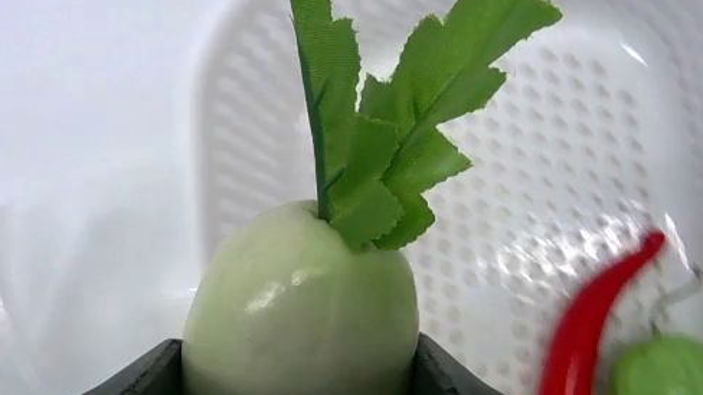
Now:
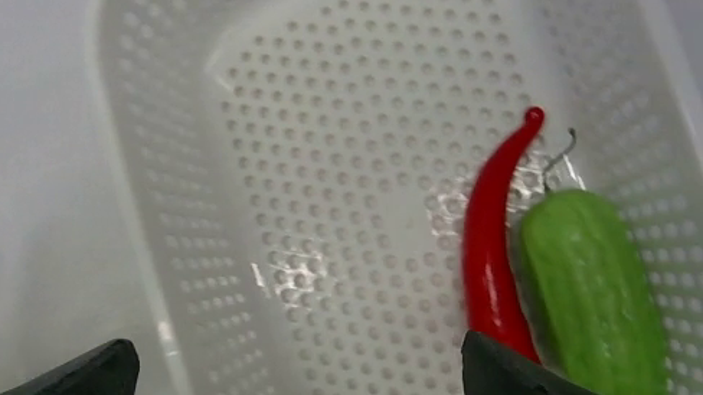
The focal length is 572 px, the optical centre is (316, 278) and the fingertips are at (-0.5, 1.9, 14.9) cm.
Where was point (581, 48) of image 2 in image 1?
out of view
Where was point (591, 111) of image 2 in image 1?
out of view
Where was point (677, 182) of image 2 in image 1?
out of view
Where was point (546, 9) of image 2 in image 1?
[694, 126]
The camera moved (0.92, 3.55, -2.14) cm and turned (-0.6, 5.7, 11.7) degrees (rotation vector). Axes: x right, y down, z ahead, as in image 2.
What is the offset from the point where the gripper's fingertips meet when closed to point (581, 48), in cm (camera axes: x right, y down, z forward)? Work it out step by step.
Same point in image 1: out of view, so can't triangulate
Estimated depth: about 26.8 cm
Right of the camera: about 12.6 cm
Down from the camera: about -10.9 cm
Offset = (right, down, depth) - fingertips = (12.6, -10.9, 26.8) - (-0.5, 1.9, 14.9) = (13.1, -12.8, 11.9) cm
Between the fingers? no
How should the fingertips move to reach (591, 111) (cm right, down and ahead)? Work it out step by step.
Same point in image 1: out of view, so can't triangulate
Estimated depth: about 27.8 cm
Right of the camera: about 13.5 cm
Down from the camera: about -8.2 cm
Offset = (right, down, depth) - fingertips = (13.5, -8.2, 27.8) - (-0.5, 1.9, 14.9) = (14.0, -10.1, 12.9) cm
Between the fingers? no
